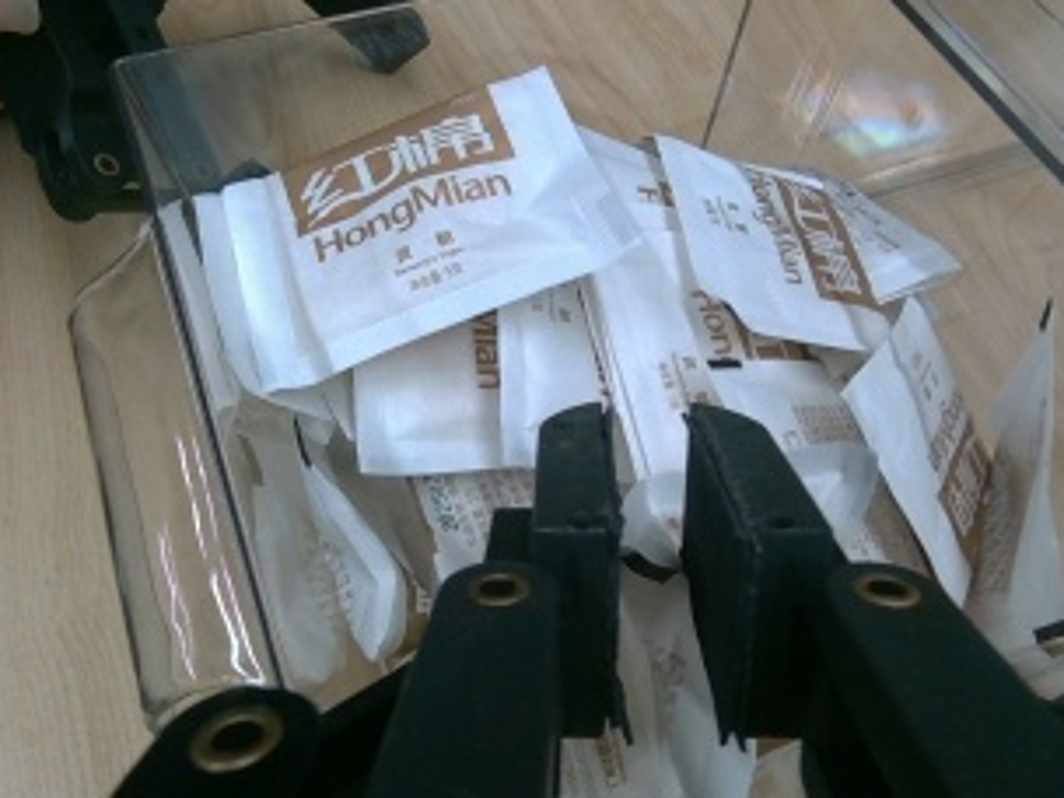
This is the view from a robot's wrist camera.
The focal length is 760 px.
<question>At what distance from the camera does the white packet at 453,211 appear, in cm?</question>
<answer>13.4</answer>
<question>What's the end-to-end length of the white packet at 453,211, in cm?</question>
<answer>6.6</answer>
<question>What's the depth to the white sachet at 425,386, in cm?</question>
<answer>13.3</answer>
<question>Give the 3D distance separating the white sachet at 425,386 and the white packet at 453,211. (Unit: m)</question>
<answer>0.031</answer>
